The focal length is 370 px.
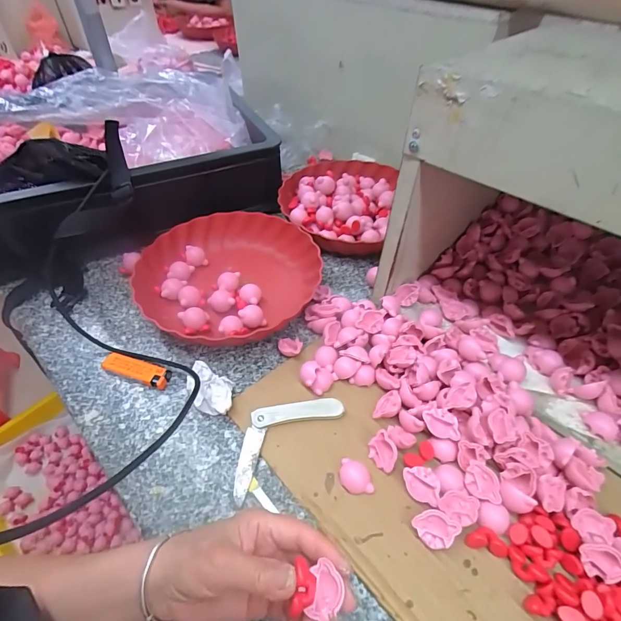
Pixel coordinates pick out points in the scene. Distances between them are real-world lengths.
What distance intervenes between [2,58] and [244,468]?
1757mm

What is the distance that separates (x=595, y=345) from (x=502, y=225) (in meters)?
0.201

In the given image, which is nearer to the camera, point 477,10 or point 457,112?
point 457,112

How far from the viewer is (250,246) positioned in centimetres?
59.4

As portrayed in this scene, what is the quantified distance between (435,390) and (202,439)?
9.95 inches

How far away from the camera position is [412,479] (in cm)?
34.3

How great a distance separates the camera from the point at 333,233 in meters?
0.570

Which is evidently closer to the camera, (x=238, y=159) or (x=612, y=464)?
(x=612, y=464)

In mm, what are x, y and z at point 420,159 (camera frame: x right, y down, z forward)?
(101, -138, 340)

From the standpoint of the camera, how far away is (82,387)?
1.406 ft

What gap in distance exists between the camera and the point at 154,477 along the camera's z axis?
36.3cm

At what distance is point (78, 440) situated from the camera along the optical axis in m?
1.126

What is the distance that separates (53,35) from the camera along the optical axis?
140.2 centimetres

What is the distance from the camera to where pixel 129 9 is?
62.38 inches

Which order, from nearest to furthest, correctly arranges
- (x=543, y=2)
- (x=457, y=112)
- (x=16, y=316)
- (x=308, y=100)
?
(x=457, y=112) < (x=543, y=2) < (x=16, y=316) < (x=308, y=100)

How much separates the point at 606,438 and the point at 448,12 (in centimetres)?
56.1

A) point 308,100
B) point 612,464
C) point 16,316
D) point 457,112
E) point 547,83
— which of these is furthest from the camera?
point 308,100

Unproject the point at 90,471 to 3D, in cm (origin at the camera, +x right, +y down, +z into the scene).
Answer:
(-62.6, 45.9, 105.5)

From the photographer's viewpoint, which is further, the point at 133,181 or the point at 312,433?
the point at 133,181

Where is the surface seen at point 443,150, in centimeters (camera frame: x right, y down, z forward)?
(11.5, -13.9, 32.2)

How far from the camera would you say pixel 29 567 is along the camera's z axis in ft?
0.899

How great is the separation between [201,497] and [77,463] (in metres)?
0.966

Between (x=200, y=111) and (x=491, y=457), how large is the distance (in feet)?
2.220
